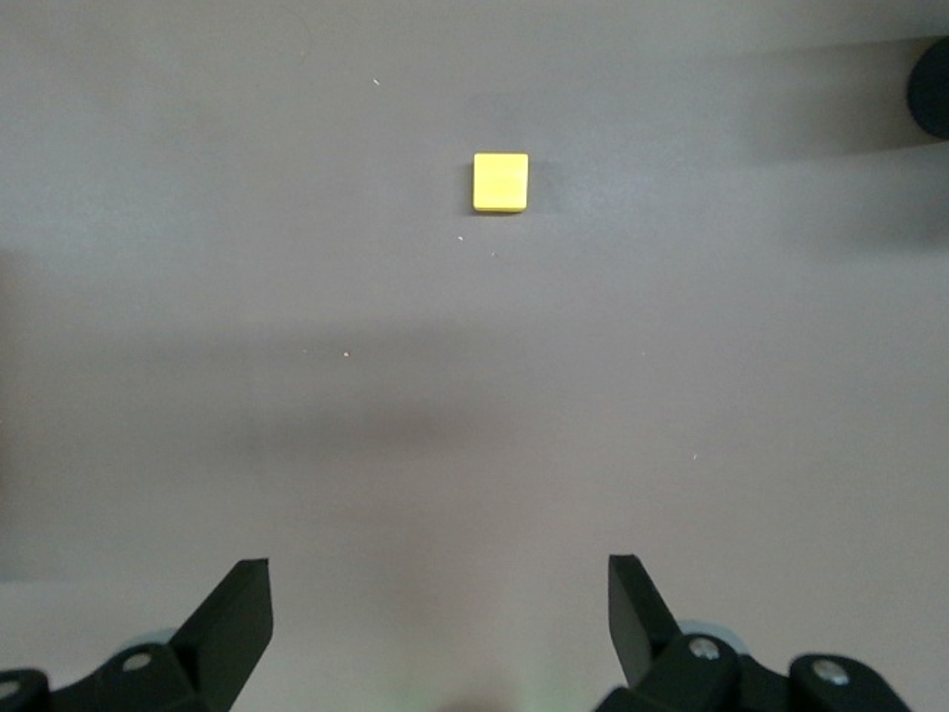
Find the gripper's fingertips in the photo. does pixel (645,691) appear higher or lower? Pixel (645,691) is lower in the photo.
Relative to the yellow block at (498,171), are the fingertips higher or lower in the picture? The fingertips are lower in the picture.
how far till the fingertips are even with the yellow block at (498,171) It's 0.388 m.
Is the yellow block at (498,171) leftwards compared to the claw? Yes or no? No
